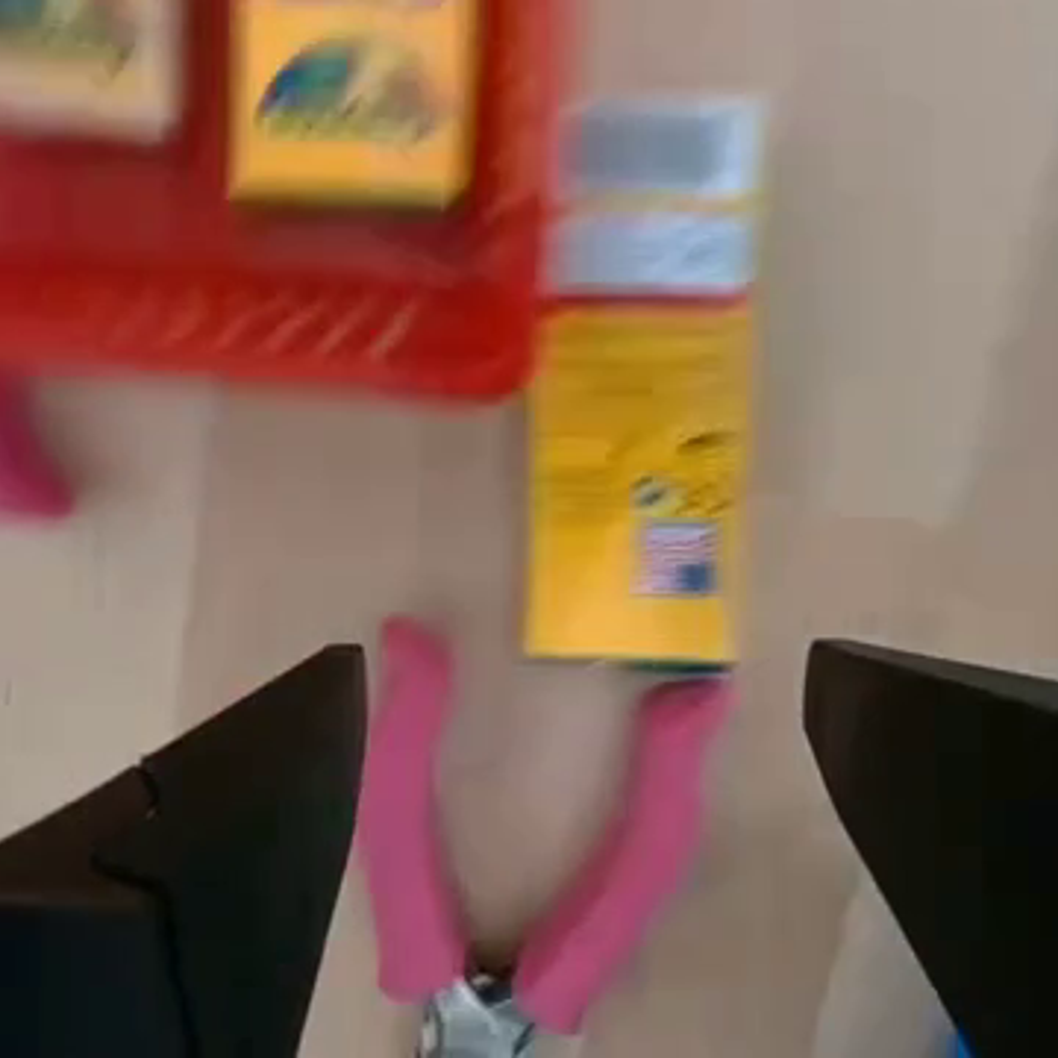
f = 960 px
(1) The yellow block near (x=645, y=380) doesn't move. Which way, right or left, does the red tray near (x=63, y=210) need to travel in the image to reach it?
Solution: right
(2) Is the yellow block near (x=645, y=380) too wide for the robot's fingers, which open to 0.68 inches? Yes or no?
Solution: yes
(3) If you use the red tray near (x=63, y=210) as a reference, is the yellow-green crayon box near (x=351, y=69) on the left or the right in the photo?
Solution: right
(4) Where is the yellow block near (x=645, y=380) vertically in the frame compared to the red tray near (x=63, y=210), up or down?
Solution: down
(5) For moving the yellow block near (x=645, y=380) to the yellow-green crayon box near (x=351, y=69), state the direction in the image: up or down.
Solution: up
